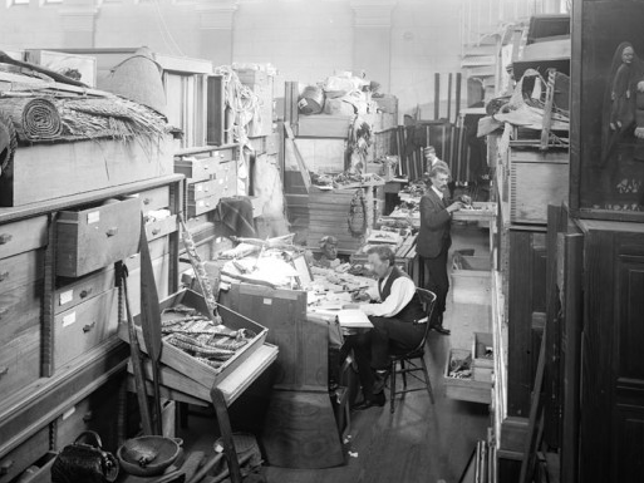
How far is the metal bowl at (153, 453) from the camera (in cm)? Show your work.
Opposite edges: (117, 453), (181, 453)
Real size: about 33.4 cm
Apparent size = 181 - 117 = 64 px
Focal length: about 670 px
Depth = focal length * real size / apparent size = 670 * 33.4 / 64 = 349.7 cm
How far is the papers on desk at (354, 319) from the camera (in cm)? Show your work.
Opposite edges: (337, 318), (369, 319)
Real size: about 27.5 cm
Apparent size = sqrt((369 - 337)^2 + (319 - 318)^2) = 32 px
Depth = focal length * real size / apparent size = 670 * 27.5 / 32 = 575.8 cm
